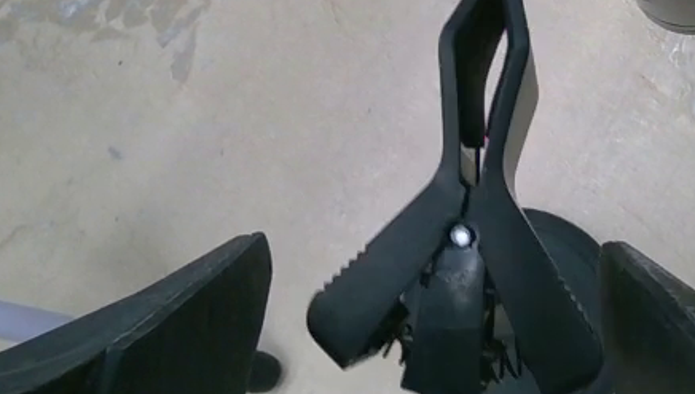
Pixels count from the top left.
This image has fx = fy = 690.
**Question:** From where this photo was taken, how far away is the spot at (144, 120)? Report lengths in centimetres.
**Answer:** 41.5 centimetres.

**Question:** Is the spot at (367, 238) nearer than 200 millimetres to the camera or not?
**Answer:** No.

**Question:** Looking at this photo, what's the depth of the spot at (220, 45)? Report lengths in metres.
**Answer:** 0.416 metres.

